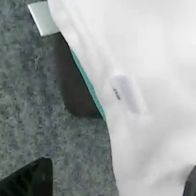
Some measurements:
1. So how far away from us is the point at (147,131) in this picture?
1: 13.4 cm
2: 8.1 cm
1
2. Is the white shirt at (184,49) less than 30 cm out from the lens?
1: Yes
2: No
1
3. What's the depth of the point at (164,163) in this frame?
1: 7.4 cm
2: 13.6 cm
2
